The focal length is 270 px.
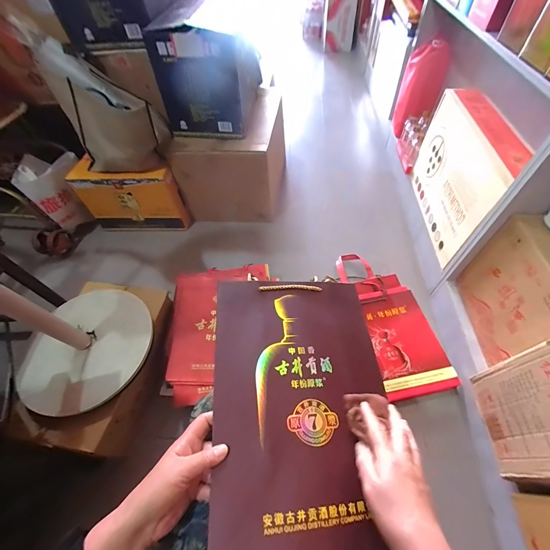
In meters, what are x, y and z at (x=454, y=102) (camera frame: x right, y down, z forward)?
(0.570, -0.549, 0.868)

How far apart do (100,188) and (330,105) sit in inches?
61.81

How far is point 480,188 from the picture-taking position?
2.366 feet

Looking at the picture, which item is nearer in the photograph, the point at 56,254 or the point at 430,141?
the point at 430,141

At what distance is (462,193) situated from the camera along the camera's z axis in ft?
2.619

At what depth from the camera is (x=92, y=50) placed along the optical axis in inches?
32.49

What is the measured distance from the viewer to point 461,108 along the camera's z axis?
0.831 meters

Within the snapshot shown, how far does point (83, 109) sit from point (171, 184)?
31.6 cm

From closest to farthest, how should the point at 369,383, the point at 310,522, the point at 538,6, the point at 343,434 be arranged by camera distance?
the point at 310,522, the point at 343,434, the point at 369,383, the point at 538,6

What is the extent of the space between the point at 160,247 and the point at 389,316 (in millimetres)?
979

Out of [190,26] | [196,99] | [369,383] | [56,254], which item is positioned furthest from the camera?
[56,254]

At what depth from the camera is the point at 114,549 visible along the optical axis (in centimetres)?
27.7

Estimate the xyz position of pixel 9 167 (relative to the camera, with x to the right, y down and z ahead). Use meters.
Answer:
(-0.879, -0.355, 0.905)

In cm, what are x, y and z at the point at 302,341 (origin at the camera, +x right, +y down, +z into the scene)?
(4.6, 10.9, 45.0)

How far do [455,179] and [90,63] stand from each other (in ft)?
3.842

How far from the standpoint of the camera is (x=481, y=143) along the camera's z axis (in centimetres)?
72.4

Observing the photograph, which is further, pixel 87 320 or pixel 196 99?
pixel 196 99

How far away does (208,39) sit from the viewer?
79.5cm

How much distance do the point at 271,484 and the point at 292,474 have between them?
27mm

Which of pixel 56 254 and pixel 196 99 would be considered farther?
pixel 56 254

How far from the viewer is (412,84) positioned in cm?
117.8

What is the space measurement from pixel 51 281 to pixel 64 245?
0.499 ft

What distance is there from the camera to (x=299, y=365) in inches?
16.72
